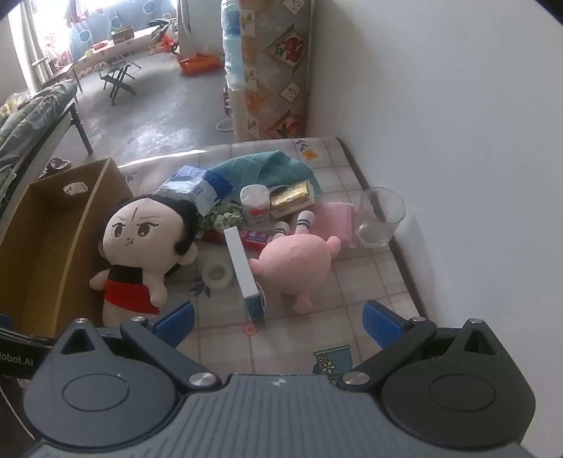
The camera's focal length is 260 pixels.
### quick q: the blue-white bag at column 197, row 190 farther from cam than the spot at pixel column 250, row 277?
Yes

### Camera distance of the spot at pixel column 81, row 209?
Around 0.472 m

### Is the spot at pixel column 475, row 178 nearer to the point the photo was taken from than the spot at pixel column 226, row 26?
Yes

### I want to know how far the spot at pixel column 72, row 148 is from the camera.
Around 1.302 m

